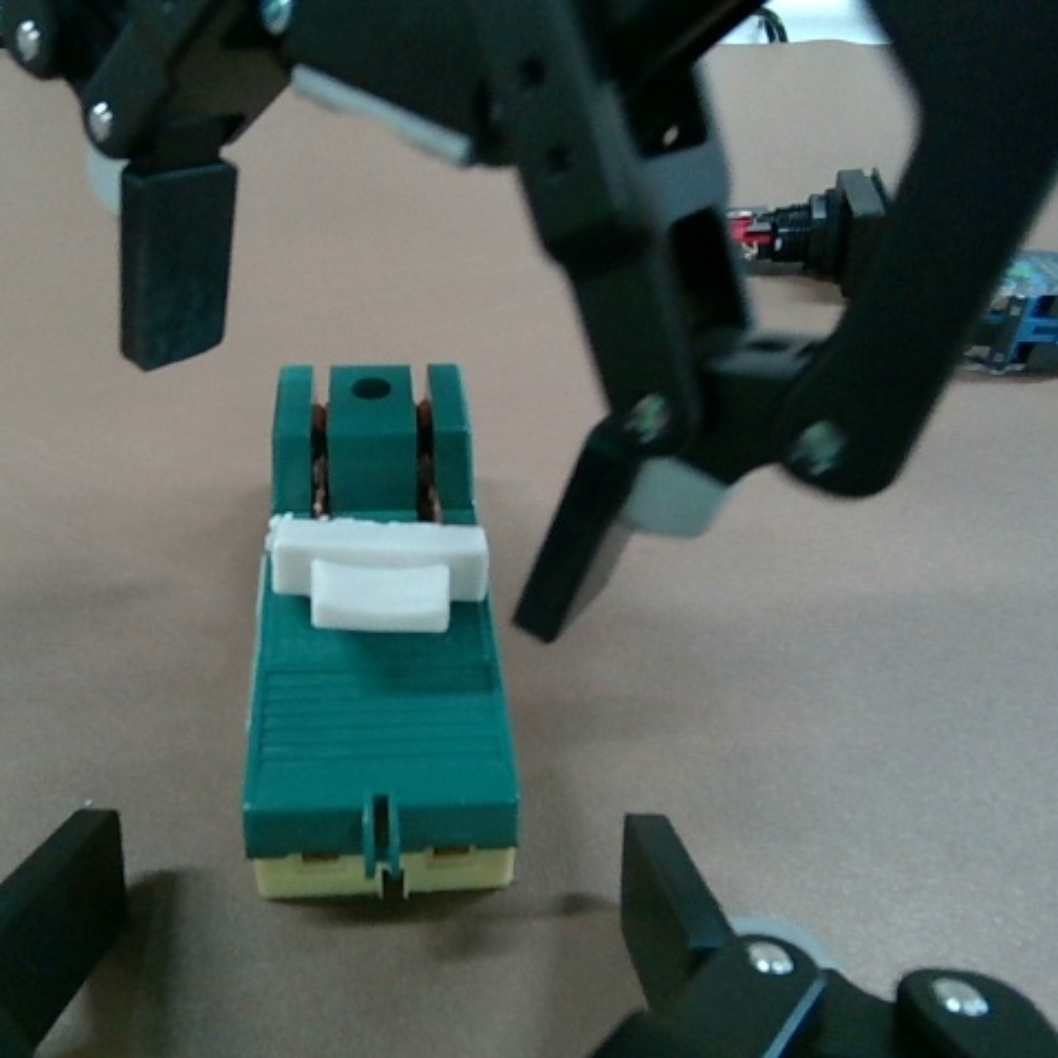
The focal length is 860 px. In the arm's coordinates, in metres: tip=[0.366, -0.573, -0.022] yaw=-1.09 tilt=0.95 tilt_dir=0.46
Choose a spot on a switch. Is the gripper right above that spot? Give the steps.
Switch: at (373, 664)
Where the gripper would land: (369, 861)
Offset right in the image ~ 0.001 m
Offset up in the image ~ 0.015 m
Image right, in the arm's axes = (cos(yaw), sin(yaw)) = (cos(-1.09), sin(-1.09)) = (0.462, -0.887)
Image up, in the arm's axes = (-sin(yaw), cos(yaw)) = (0.887, 0.462)
Move = offset right * image right + offset up * image up = 0.001 * (0.462, -0.887) + 0.015 * (0.887, 0.462) = (0.014, 0.006) m
New position = tip + move = (0.366, -0.573) + (0.014, 0.006) = (0.380, -0.567) m
Distance to move = sqrt(0.014**2 + 0.006**2) = 0.015 m
Lined up (within 0.02 m)? 0.015 < 0.02, so yes
